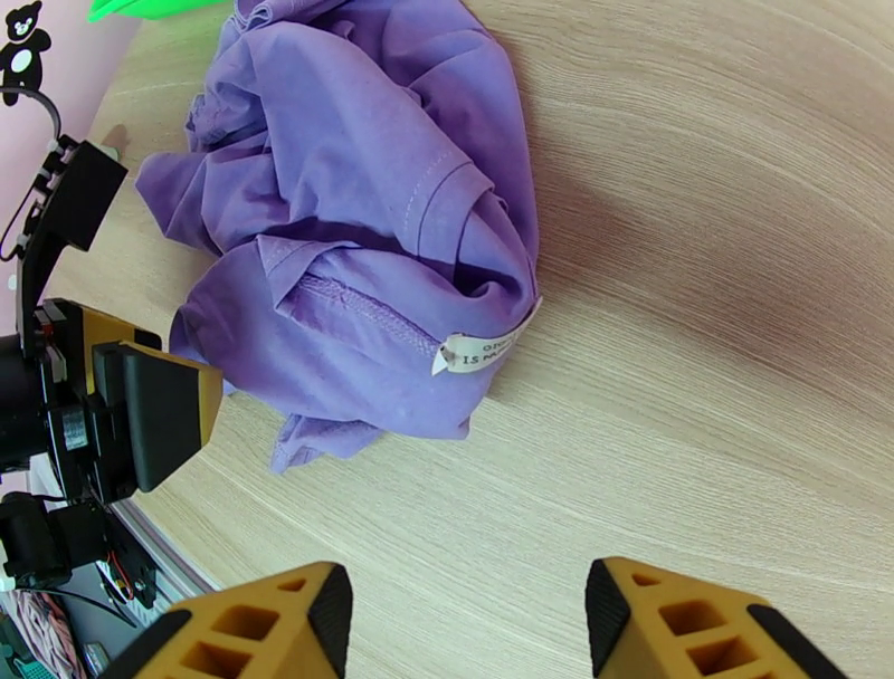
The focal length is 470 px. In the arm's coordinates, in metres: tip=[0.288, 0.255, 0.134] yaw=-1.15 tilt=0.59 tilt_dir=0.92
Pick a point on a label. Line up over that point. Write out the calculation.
Label: at (460, 354)
Going straight down, the gripper lands at: (552, 466)
Gap right in the image ≈ -0.026 m
Gap up in the image ≈ 0.050 m
Image right, in the arm's axes = (cos(yaw), sin(yaw)) = (cos(-1.15), sin(-1.15)) = (0.408, -0.913)
Image up, in the arm's axes = (-sin(yaw), cos(yaw)) = (0.913, 0.408)
Move = gap right × image right + gap up × image up = -0.026 × (0.408, -0.913) + 0.050 × (0.913, 0.408) = (0.035, 0.044) m
New position = tip + move = (0.288, 0.255) + (0.035, 0.044) = (0.323, 0.299) m
Distance to move = √(0.035² + 0.044²) = 0.056 m
Lined up before the move (within 0.02 m)? 0.056 ≥ 0.02, so no
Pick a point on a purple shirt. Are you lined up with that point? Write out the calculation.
Purple shirt: at (352, 178)
Going straight down, the gripper lands at: (552, 466)
Gap right in the image ≈ -0.078 m
Gap up in the image ≈ 0.129 m
Image right, in the arm's axes = (cos(yaw), sin(yaw)) = (cos(-1.15), sin(-1.15)) = (0.408, -0.913)
Image up, in the arm's axes = (-sin(yaw), cos(yaw)) = (0.913, 0.408)
Move = gap right × image right + gap up × image up = -0.078 × (0.408, -0.913) + 0.129 × (0.913, 0.408) = (0.086, 0.124) m
New position = tip + move = (0.288, 0.255) + (0.086, 0.124) = (0.374, 0.379) m
Distance to move = √(0.086² + 0.124²) = 0.151 m
Lined up (within 0.02 m)? 0.151 ≥ 0.02, so no
